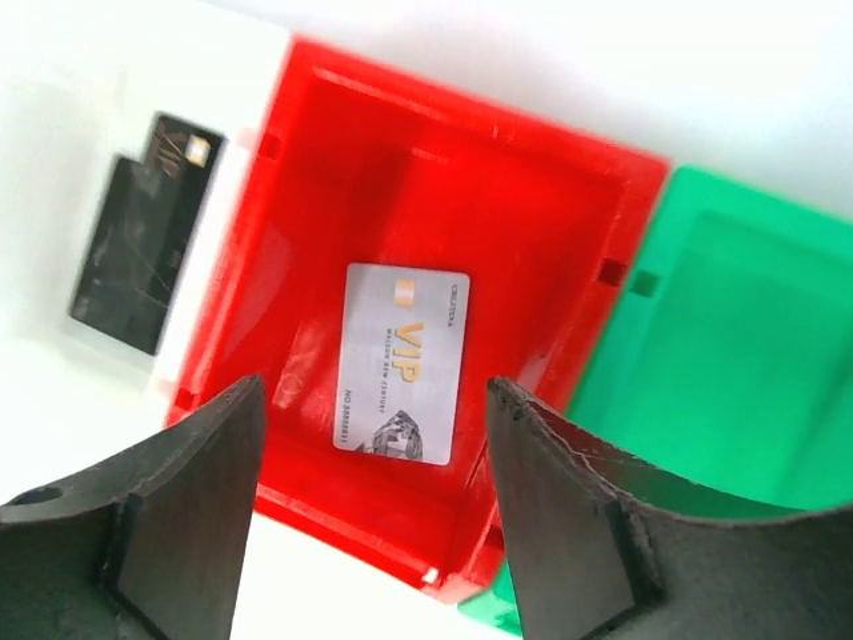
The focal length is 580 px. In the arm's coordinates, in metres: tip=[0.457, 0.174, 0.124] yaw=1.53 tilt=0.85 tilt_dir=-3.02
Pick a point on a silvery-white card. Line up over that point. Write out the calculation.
Silvery-white card: at (404, 303)
Where the gripper would land: (420, 346)
Gap right in the image ≈ -0.007 m
Gap up in the image ≈ 0.019 m
Image right, in the arm's axes = (cos(yaw), sin(yaw)) = (cos(1.53), sin(1.53)) = (0.041, 0.999)
Image up, in the arm's axes = (-sin(yaw), cos(yaw)) = (-0.999, 0.041)
Move = gap right × image right + gap up × image up = -0.007 × (0.041, 0.999) + 0.019 × (-0.999, 0.041) = (-0.019, -0.006) m
Target = tip + move = (0.457, 0.174) + (-0.019, -0.006) = (0.438, 0.168) m
Length of the move = √((-0.019)² + (-0.006)²) = 0.01992 m
Lined up before moving (within 0.02 m)? 0.01992 < 0.02, so yes
